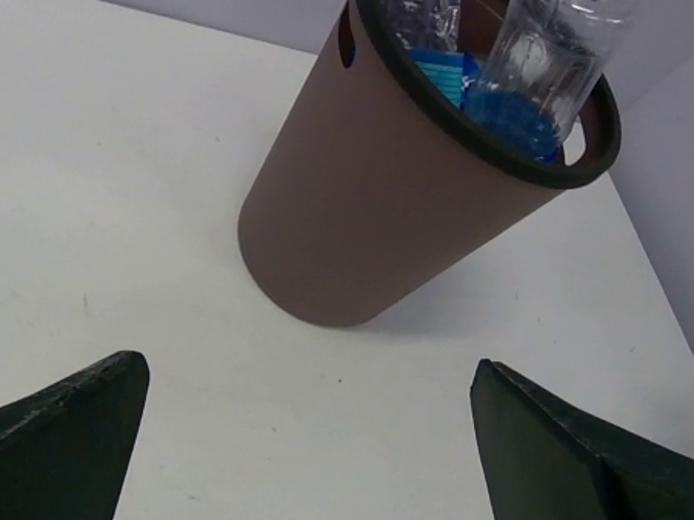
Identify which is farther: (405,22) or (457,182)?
(405,22)

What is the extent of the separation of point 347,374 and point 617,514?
0.427 metres

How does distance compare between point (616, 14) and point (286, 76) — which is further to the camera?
point (286, 76)

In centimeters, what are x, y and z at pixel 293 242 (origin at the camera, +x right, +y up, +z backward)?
(-3.9, 1.2, -43.7)

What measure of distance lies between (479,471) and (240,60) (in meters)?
0.457

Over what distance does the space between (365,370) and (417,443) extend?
0.075 m

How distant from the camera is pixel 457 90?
0.357 m

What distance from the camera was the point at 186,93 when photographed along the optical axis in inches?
22.19

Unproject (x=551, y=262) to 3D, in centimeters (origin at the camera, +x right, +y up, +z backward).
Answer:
(24.0, -0.3, -71.7)

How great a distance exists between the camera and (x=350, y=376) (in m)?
0.495

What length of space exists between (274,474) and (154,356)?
0.394ft

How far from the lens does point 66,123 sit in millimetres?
482

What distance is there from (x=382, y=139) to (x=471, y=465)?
31.0 centimetres

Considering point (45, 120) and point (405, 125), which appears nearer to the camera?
point (405, 125)

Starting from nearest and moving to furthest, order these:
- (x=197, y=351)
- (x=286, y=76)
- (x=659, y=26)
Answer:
1. (x=197, y=351)
2. (x=286, y=76)
3. (x=659, y=26)

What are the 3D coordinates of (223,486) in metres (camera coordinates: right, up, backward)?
(-0.084, -0.154, -0.398)

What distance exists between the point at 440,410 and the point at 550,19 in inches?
13.07

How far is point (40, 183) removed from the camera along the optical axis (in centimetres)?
44.5

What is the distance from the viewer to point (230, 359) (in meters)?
0.449

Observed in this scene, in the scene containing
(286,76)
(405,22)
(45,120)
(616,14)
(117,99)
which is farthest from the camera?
(286,76)

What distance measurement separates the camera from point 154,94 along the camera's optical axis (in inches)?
21.39

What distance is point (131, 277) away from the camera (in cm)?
44.3

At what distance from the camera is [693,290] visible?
821 mm
